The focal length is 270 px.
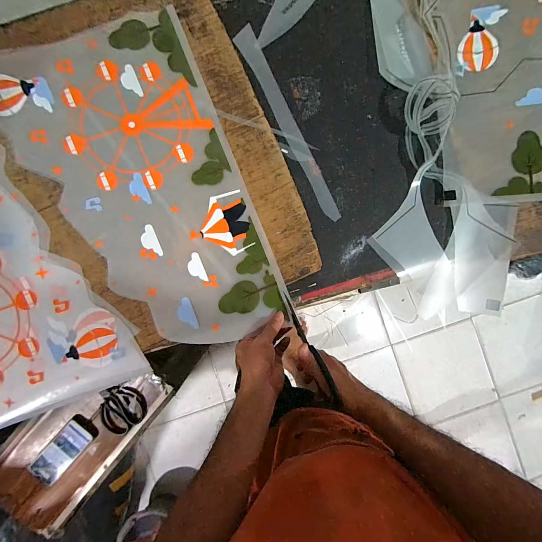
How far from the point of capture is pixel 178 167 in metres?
0.490

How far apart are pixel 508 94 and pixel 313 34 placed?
370 millimetres

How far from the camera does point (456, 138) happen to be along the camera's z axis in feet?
1.689

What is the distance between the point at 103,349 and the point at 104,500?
102.0cm

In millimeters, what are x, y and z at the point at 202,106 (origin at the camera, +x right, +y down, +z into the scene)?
(-123, -296, 492)

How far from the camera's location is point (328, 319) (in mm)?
1256

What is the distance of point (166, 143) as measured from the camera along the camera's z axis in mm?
488

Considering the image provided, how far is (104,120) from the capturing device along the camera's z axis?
48.2 centimetres

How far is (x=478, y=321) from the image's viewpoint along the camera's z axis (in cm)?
128.1

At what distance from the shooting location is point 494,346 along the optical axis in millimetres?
1288

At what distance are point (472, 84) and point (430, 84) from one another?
11.1cm

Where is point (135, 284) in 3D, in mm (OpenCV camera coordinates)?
(-239, 24, 483)

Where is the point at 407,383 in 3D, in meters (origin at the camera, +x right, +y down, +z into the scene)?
(0.630, 0.516, 1.262)

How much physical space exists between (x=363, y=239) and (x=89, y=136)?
1.701 feet

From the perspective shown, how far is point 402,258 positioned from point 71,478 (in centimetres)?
91.3

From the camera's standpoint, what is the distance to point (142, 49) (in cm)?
48.8

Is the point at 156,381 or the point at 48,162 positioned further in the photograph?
the point at 156,381

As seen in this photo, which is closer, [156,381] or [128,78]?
[128,78]

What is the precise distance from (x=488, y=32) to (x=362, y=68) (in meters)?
0.226

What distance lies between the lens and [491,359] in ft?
4.232
